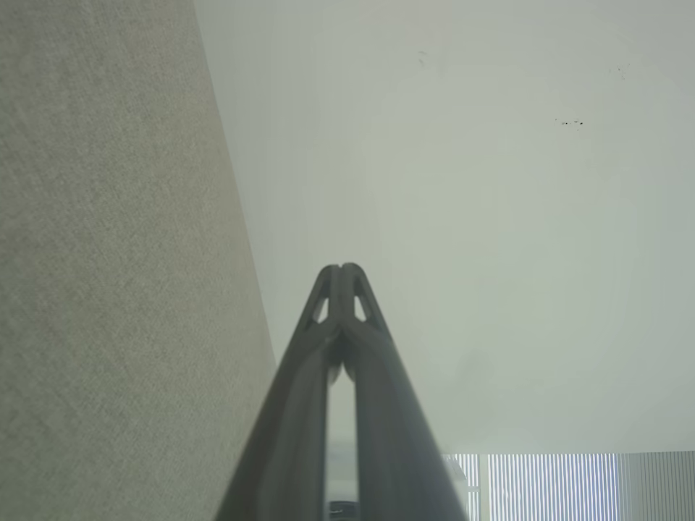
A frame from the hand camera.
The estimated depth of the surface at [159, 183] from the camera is 22.9 cm.
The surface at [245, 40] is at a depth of 50.3 cm.
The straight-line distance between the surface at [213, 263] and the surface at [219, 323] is 5.7 cm.
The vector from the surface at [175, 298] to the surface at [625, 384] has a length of 102.7 cm.
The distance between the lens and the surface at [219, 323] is 32.3 cm.
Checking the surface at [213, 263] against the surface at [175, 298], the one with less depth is the surface at [175, 298].
